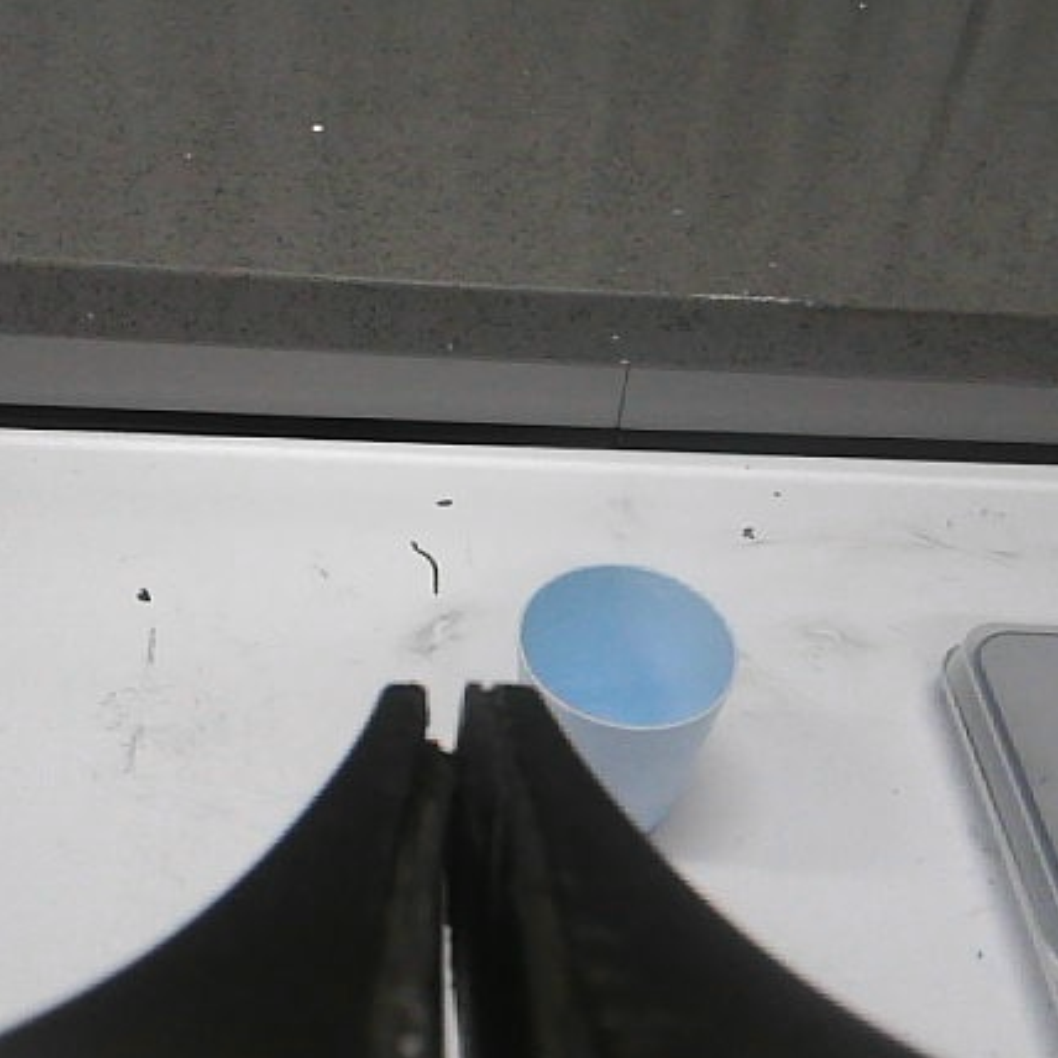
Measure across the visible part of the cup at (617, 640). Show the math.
Actual size: about 7.7 cm
Endpoints: (567, 574), (698, 748)
Size in the image = sqrt((698 - 567)^2 + (748 - 574)^2) = 218 px
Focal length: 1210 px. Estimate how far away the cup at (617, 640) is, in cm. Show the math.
Depth = focal length * actual size / size in the image = 1210 * 7.7 / 218 = 42.7 cm
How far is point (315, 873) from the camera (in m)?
0.084
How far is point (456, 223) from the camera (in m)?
0.599
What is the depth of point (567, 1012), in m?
0.071
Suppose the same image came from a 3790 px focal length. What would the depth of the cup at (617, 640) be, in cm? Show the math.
Depth = focal length * actual size / size in the image = 3790 * 7.7 / 218 = 133.9 cm
